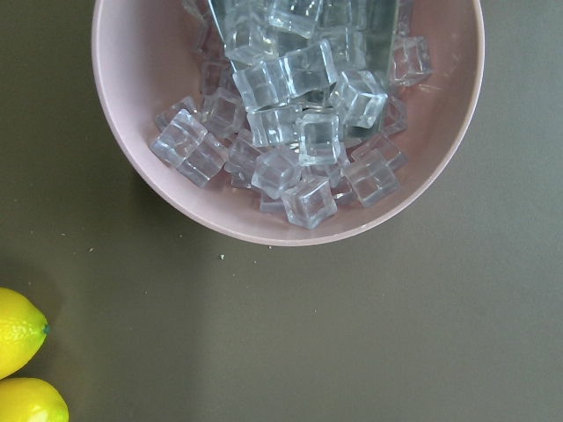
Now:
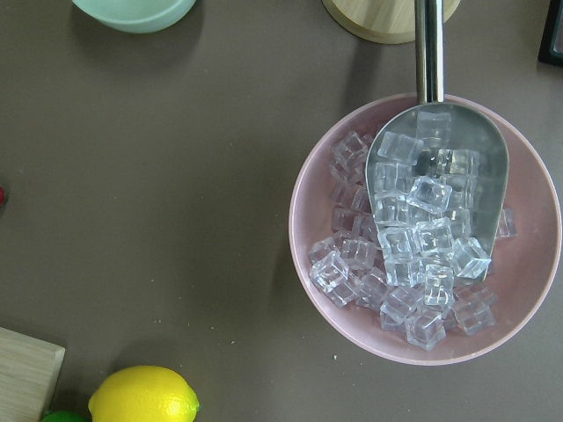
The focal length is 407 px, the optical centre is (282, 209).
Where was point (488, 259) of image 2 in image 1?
[385, 98]
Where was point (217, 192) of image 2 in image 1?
[46, 54]
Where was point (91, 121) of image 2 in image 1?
out of view
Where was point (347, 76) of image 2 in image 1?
out of view
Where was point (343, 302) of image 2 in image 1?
[206, 180]
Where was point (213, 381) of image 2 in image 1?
[73, 299]
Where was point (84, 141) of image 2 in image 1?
out of view
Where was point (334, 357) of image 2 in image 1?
[221, 257]
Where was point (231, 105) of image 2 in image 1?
out of view
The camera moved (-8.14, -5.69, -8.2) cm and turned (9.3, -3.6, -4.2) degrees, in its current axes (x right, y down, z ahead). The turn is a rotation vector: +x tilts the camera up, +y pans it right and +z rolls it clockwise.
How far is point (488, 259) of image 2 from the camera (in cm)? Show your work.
In image 1: (385, 98)
Lens distortion: small
Without the rotation = (385, 98) rotated by (-9.3, 3.6, 4.2) degrees = (415, 174)
Shift in y = 174 - 259 = -85 px
Pixels from centre = 174 - 209 = -35 px
Depth = (focal length * move down - pixels from centre * move ahead) / shift = (407 * (-5.69) - (-35) * (-8.2)) / (-85) = (-2315.83 - 287) / (-85) = -2602.83 / (-85) = 30.6 cm
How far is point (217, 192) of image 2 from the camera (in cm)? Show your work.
In image 1: (46, 54)
Lens distortion: small
Without the rotation = (46, 54) rotated by (-9.3, 3.6, 4.2) degrees = (98, 115)
Shift in x = 98 - 217 = -119 px
Pixels from centre = 98 - 282 = -184 px
Depth = (focal length * move right - pixels from centre * move ahead) / shift = (407 * (-8.14) - (-184) * (-8.2)) / (-119) = (-3312.98 - 1508.8) / (-119) = -4821.78 / (-119) = 40.5 cm
